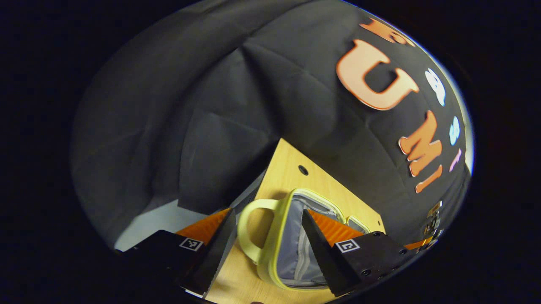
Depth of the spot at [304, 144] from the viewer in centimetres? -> About 64.2 centimeters
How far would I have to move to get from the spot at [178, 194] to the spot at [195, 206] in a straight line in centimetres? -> About 16.0 centimeters
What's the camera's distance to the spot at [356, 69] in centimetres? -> About 33.5 centimeters
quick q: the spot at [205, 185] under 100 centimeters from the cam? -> Yes
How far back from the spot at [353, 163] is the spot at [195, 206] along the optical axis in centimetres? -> About 25.9 centimeters
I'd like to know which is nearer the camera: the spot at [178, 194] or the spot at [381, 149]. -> The spot at [381, 149]
